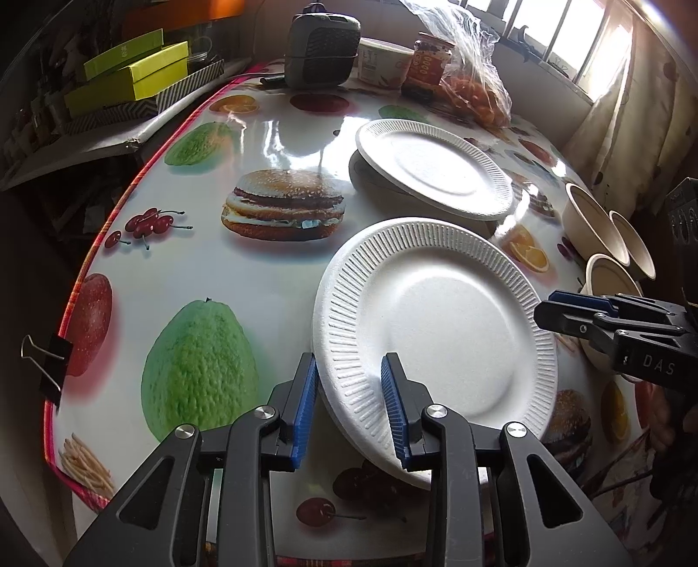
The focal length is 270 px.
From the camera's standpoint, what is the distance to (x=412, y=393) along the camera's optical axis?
3.54 inches

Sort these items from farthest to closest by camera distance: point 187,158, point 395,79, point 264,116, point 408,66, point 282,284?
point 395,79 > point 408,66 > point 264,116 > point 187,158 > point 282,284

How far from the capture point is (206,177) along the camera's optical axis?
7.76 inches

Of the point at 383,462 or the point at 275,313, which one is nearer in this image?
the point at 383,462

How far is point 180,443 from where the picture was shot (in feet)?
0.190

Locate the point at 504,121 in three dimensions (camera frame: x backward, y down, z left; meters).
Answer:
(-0.377, -0.334, -0.309)

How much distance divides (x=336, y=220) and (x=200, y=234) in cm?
10.0

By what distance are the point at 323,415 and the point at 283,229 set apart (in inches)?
4.91

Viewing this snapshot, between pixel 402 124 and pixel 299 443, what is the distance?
12.83 inches

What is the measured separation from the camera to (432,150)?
0.262 m

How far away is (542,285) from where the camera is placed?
0.198 m

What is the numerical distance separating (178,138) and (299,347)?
0.279 metres

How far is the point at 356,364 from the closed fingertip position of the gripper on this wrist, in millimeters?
11

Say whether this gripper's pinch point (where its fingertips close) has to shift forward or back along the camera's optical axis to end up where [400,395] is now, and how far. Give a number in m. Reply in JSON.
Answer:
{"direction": "back", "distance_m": 0.043}

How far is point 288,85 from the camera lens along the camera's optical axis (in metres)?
0.311

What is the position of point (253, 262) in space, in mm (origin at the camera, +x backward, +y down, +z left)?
(-165, -19, 60)

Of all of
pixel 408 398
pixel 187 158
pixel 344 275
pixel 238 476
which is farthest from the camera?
pixel 187 158

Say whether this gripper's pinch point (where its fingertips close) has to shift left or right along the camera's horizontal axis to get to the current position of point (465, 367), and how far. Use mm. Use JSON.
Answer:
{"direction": "right", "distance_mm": 70}

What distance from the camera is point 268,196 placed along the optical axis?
0.639 ft

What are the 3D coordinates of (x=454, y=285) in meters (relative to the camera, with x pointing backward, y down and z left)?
(-0.171, -0.005, -0.072)

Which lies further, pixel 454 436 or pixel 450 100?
pixel 450 100

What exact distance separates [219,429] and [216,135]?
0.287 m

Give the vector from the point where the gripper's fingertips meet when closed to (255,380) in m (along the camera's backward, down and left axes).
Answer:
(0.000, 0.012, 0.048)

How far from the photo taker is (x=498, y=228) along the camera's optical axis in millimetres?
223

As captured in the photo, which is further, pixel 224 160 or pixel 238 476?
pixel 224 160

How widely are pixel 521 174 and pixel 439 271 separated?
0.938ft

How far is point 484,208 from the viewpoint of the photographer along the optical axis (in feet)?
0.689
